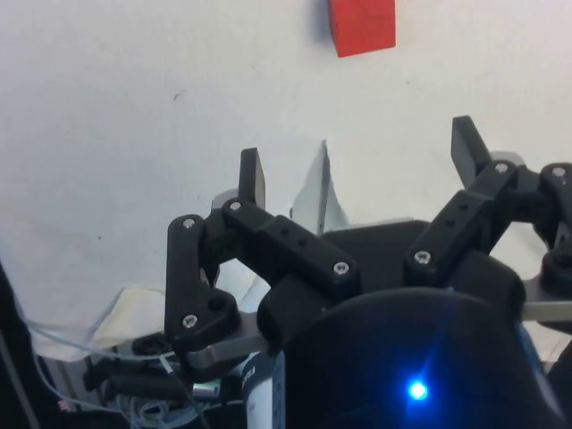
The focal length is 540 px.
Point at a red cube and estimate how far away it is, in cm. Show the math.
Location: (361, 26)
Endpoints: (330, 28), (395, 27)
Span in pixels = √((395 - 330)² + (28 - 27)²) = 65 px
Real span ≈ 5.3 cm
Distance = focal length × real span / span in pixels = 540 × 5.3 / 65 = 44.0 cm
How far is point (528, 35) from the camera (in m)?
0.518
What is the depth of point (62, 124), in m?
0.540
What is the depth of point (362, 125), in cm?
56.8
